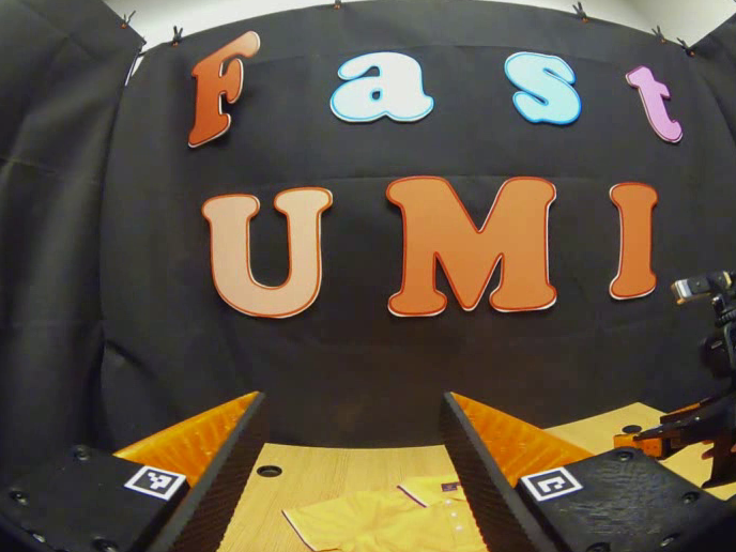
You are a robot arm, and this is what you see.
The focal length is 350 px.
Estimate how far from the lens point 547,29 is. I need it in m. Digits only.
0.649
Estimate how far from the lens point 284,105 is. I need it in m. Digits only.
0.734
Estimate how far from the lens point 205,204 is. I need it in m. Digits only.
0.762
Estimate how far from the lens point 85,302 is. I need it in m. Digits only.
0.679
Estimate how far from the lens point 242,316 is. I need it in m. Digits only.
0.759
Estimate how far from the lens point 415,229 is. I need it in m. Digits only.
0.698
